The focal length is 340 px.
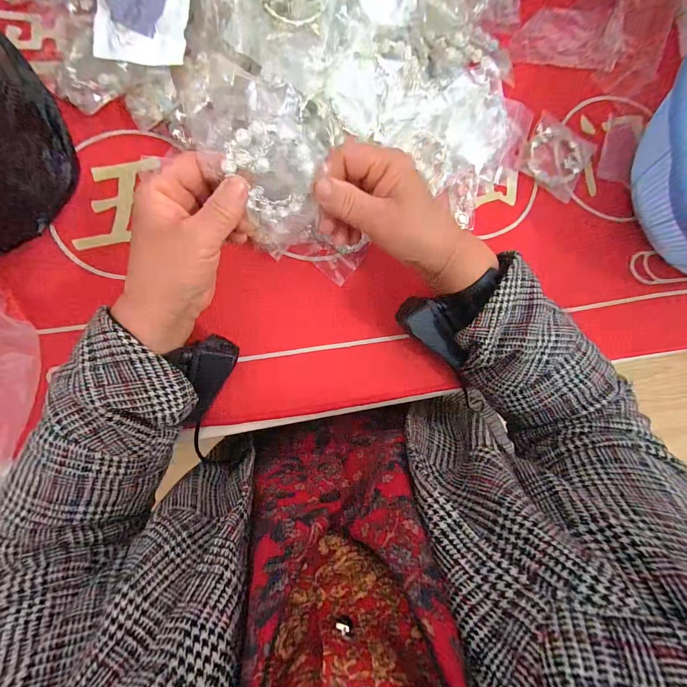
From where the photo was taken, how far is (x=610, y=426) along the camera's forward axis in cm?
25.5

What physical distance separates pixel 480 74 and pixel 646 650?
40.8 cm

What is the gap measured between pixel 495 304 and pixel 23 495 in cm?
34.5

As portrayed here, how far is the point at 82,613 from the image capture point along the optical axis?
183mm

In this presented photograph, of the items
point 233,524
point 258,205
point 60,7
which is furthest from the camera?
point 60,7

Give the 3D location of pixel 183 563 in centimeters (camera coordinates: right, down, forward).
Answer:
(-9.9, 13.6, 21.0)

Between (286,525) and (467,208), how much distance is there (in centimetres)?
31.5

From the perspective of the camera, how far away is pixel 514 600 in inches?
5.89

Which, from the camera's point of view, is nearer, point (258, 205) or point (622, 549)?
point (622, 549)

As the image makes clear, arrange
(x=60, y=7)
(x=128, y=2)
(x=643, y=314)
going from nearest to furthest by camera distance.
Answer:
(x=128, y=2) → (x=60, y=7) → (x=643, y=314)

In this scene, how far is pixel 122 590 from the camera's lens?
18.4 cm

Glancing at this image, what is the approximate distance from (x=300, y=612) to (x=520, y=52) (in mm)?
526

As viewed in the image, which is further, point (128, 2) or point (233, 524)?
point (128, 2)

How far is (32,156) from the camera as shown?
259 millimetres

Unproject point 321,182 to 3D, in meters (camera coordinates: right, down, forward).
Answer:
(-0.014, -0.109, 0.228)

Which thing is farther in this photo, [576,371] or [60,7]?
[60,7]

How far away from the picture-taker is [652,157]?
293mm

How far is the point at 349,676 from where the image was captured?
0.14 meters

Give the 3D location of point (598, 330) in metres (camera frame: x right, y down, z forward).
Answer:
(0.376, -0.020, 0.500)

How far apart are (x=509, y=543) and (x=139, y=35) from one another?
17.75 inches

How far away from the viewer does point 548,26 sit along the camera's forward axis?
359 millimetres

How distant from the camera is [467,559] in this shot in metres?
0.17
